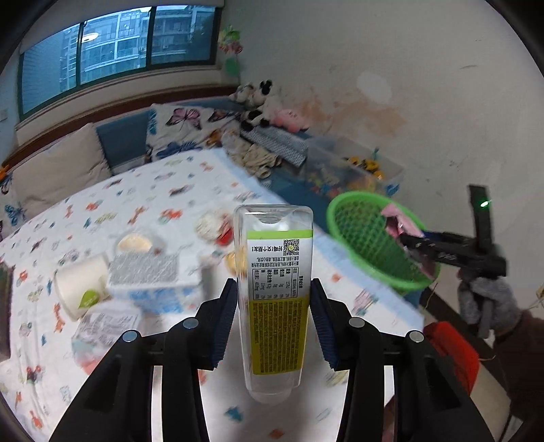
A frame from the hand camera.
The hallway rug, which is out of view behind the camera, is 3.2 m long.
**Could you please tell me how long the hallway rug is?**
3.2 m

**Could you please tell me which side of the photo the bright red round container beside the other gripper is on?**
Right side, but it's green.

**How far does the camera sit from the bottle @ (275, 292)? Use a full sentence.**
The distance between the lens and the bottle @ (275, 292) is 10.9 centimetres.

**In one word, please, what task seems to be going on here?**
Tidying

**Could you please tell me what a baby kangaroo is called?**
A joey

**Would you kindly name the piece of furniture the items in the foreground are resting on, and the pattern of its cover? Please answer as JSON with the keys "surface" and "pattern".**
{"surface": "table", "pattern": "floral"}

